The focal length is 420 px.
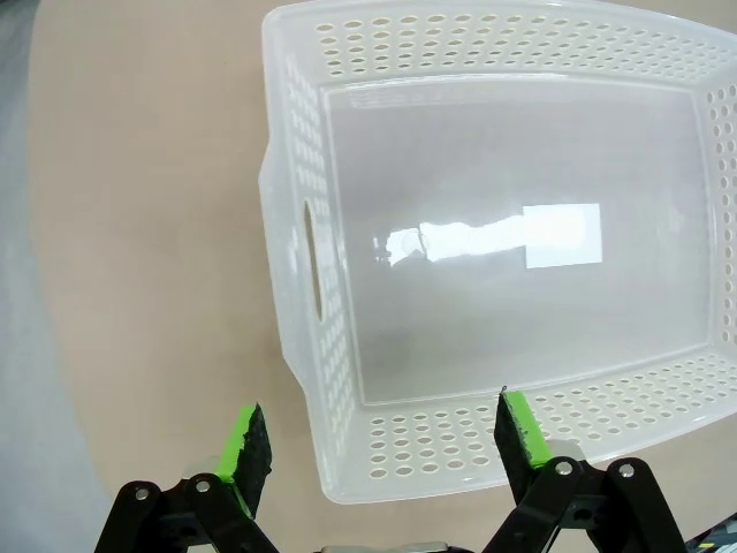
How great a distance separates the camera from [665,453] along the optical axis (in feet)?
0.79

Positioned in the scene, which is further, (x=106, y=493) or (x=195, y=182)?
(x=106, y=493)

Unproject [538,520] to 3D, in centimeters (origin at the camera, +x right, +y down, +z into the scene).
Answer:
(3.8, 5.3, 7.7)

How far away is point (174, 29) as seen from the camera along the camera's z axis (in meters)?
0.21

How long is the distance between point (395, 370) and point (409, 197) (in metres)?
0.10

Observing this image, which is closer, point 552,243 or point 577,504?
point 577,504

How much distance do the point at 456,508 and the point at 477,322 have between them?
5.11 inches

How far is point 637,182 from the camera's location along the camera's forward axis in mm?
216

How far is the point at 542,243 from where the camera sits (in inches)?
8.77

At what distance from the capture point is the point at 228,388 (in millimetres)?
239

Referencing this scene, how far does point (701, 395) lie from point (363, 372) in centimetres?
20.5

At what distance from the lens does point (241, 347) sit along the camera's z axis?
0.23 metres

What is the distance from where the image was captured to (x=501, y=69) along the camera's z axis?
204 millimetres

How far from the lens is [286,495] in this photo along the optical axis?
0.25 metres

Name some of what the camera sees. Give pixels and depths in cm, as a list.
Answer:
- basket (303, 278): 16.0 cm

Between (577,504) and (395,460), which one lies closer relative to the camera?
(577,504)

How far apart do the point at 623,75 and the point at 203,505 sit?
0.30 m

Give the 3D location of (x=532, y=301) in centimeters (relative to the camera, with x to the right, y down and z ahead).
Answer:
(9.5, 1.1, 22.8)
